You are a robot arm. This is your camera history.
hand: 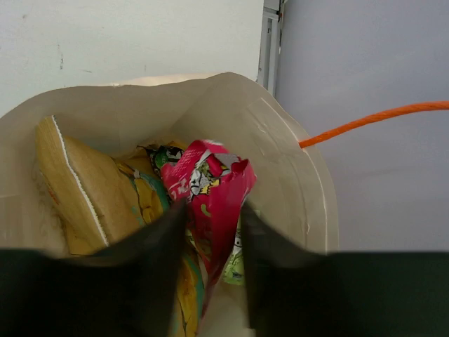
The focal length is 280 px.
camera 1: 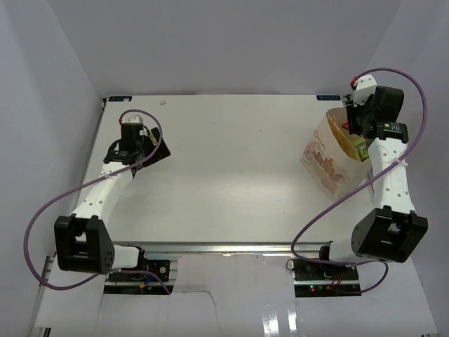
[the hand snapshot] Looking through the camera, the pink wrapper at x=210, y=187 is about 12.7 cm away.
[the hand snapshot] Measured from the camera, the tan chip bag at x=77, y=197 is 13.9 cm away.
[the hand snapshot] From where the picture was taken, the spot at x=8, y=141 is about 11.8 cm away.
